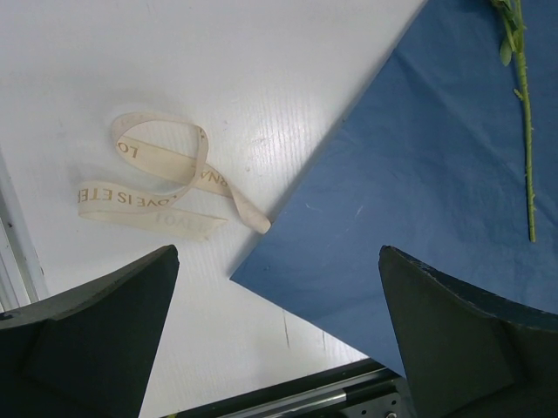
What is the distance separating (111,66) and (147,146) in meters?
0.067

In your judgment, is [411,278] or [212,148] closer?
[411,278]

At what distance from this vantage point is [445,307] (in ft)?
0.291

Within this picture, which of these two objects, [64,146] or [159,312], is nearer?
[159,312]

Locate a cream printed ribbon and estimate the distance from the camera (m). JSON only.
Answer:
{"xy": [147, 202], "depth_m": 0.281}

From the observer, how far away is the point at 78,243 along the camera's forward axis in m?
0.292

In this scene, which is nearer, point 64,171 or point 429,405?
point 429,405

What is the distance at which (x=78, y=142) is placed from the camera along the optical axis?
27.5cm

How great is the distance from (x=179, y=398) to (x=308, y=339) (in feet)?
0.482

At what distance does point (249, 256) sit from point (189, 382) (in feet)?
0.492

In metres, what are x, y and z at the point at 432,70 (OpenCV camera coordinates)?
(0.147, -0.140, 0.329)

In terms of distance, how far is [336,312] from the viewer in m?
0.365

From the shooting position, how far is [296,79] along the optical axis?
0.993 feet

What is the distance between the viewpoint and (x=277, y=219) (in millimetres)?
324

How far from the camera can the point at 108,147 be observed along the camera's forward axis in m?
0.281

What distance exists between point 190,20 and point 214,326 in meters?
0.277

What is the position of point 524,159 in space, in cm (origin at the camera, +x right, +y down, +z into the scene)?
(27.4, -6.2, 38.0)

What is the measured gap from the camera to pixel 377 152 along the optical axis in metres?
0.333
